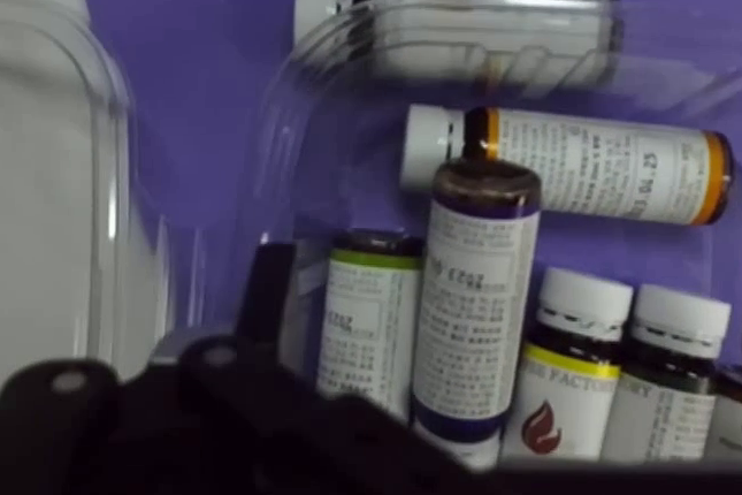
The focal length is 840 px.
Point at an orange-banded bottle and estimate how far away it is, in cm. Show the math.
Location: (624, 169)
Opposite edges: (404, 146), (732, 181)
Size in the image = √((732 − 404)² + (181 − 146)²) = 330 px
True size ≈ 7.7 cm
Distance from the camera = focal length × true size / size in the image = 840 × 7.7 / 330 = 19.6 cm
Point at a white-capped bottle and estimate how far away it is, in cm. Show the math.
Location: (659, 419)
Opposite edges: (622, 371), (712, 389)
Size in the image = √((712 − 622)² + (389 − 371)²) = 92 px
True size ≈ 2.1 cm
Distance from the camera = focal length × true size / size in the image = 840 × 2.1 / 92 = 19.2 cm
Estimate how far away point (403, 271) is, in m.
0.20
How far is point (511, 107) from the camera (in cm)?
21.2
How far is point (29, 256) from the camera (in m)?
0.23
